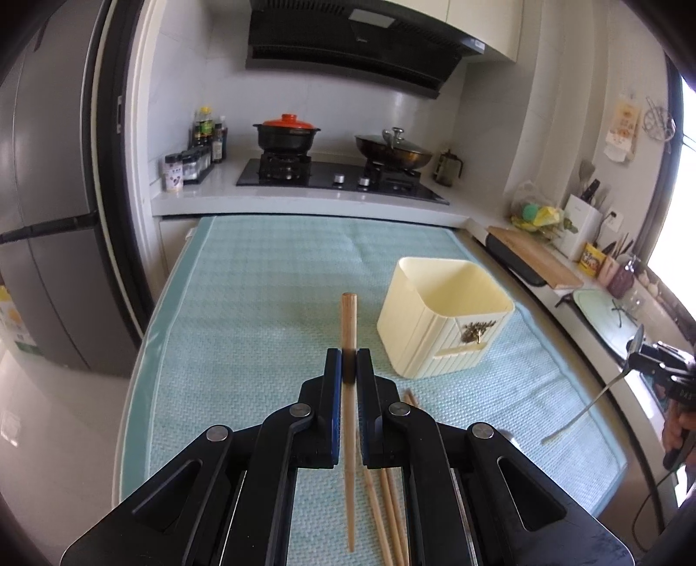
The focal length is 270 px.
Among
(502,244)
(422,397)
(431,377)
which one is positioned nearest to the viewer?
(422,397)

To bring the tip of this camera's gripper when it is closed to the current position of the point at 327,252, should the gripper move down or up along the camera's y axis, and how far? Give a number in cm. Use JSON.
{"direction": "up", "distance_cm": 11.4}

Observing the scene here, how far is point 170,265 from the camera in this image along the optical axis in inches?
28.59

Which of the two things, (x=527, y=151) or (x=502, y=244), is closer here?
(x=502, y=244)

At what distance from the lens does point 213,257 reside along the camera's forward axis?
0.512 m

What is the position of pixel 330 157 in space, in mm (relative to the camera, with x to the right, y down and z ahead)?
(-70, -615, 1167)

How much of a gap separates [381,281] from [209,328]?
340 millimetres

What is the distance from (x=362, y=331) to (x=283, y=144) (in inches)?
28.29

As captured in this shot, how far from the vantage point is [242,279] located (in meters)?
0.476

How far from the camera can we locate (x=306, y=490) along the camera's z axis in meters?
0.219

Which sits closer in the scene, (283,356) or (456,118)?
(283,356)

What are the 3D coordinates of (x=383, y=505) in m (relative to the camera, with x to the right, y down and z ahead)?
(0.041, 0.230, 0.214)

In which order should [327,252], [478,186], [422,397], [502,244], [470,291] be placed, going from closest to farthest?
[422,397] → [470,291] → [327,252] → [502,244] → [478,186]

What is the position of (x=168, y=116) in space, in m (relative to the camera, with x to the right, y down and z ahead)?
(-0.551, -0.534, 0.571)

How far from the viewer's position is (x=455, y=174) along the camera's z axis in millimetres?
1191

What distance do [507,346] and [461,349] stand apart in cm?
19.3

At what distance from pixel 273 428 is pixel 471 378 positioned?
388mm

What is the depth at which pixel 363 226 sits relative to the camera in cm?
73.7

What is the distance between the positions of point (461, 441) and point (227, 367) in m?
0.330

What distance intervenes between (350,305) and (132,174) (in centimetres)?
69.4

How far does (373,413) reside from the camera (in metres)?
0.076

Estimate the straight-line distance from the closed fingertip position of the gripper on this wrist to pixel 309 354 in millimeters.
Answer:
252

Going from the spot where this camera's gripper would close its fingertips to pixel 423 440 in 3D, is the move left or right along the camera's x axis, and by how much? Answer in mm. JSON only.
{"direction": "right", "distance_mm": 21}

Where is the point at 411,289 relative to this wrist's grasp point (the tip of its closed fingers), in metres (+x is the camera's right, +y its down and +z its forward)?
(0.082, -0.033, 0.196)

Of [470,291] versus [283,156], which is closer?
[470,291]

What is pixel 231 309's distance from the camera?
0.410 m

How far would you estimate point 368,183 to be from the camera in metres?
0.858
